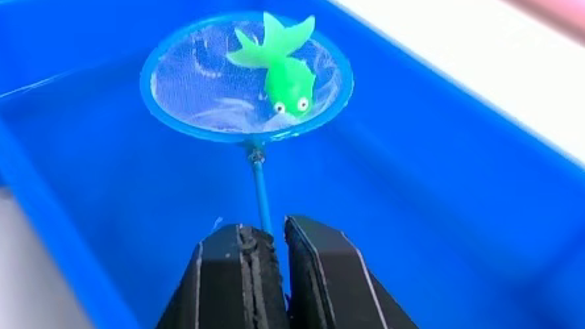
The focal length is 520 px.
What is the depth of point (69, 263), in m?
0.167
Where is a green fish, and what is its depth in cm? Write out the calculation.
Location: (290, 82)
Edge pixels: (232, 62), (307, 66)
Span in pixels = √((307 − 232)² + (66 − 62)²) = 75 px
Real span ≈ 2.8 cm
Depth = focal length × real span ÷ span in pixels = 520 × 2.8 ÷ 75 = 19.4 cm
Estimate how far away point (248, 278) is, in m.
0.071
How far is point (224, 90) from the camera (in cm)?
18.5
